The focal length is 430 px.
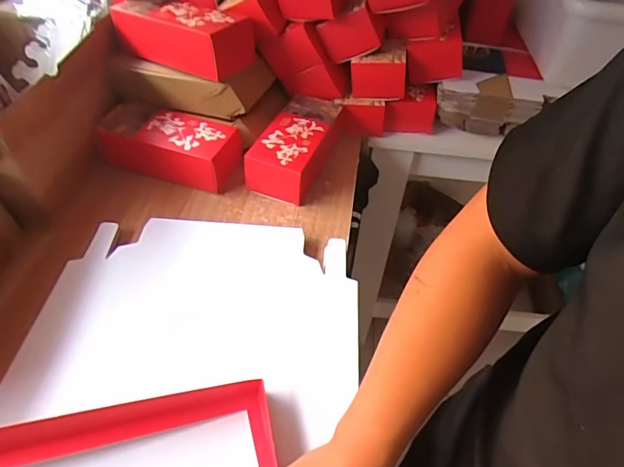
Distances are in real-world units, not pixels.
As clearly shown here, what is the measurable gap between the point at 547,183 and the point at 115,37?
0.653m

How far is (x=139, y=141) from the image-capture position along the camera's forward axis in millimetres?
637

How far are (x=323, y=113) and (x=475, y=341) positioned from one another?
1.634 ft

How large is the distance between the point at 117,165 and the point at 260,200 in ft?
0.735

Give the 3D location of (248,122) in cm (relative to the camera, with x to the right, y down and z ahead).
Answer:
(-9.8, -17.2, 68.1)

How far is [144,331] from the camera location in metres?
0.565

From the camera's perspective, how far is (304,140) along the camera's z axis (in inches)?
25.91

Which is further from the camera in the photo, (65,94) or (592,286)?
(65,94)

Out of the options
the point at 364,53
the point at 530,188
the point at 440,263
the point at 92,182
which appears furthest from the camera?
the point at 364,53

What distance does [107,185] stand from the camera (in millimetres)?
644

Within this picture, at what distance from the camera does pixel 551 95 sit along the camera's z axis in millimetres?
731

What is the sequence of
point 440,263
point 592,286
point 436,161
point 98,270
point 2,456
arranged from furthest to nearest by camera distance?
point 436,161
point 98,270
point 2,456
point 440,263
point 592,286

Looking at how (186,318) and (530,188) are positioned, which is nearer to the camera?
(530,188)

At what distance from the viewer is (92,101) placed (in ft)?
2.060

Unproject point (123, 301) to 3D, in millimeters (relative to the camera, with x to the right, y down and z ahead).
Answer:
(-237, 86, 563)

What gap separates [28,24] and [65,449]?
1.867 feet

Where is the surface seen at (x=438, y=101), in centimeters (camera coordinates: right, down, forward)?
(22.5, -23.3, 75.7)

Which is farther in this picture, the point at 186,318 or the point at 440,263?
the point at 186,318

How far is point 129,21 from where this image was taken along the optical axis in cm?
62.8

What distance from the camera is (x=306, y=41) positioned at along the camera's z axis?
672 millimetres

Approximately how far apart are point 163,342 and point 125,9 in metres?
0.470

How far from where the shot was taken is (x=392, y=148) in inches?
31.75

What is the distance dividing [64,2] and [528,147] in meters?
0.639
